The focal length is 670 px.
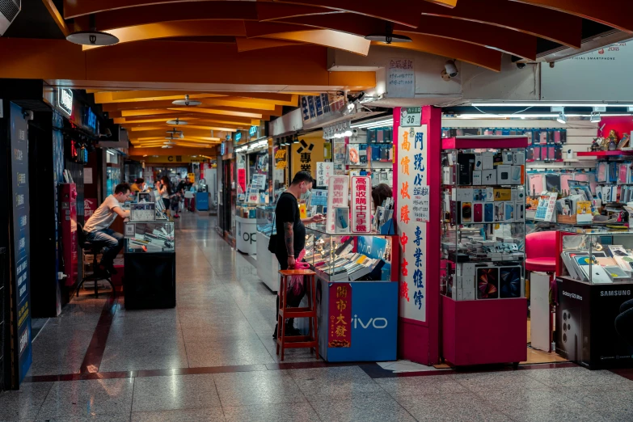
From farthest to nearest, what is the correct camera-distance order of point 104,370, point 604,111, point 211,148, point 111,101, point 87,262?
point 211,148 → point 87,262 → point 111,101 → point 604,111 → point 104,370

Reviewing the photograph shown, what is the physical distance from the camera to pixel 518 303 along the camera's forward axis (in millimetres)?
5840

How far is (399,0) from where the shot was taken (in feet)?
14.7

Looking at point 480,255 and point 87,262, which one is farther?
point 87,262

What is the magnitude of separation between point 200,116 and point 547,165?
621cm

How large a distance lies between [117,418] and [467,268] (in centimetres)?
306

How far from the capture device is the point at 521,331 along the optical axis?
5844 millimetres

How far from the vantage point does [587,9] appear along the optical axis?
13.9 feet

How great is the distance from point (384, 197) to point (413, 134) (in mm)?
1345

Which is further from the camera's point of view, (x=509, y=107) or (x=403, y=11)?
(x=509, y=107)

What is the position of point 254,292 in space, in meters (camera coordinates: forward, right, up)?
(9.59, -0.89, -1.16)

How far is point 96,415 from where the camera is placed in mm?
4590

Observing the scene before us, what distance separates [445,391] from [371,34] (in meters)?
2.76

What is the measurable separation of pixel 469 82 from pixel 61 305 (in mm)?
5655

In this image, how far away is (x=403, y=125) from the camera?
609 centimetres

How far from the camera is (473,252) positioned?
5.80 m

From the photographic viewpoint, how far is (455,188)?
569 centimetres

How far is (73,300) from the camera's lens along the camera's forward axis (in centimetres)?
916

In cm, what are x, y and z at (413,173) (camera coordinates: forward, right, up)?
(600, 87, 34)

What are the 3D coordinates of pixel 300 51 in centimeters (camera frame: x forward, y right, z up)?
(617, -15, 147)

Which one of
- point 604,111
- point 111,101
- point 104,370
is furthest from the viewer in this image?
point 111,101

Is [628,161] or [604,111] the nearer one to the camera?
[604,111]

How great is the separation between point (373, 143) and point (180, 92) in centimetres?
291
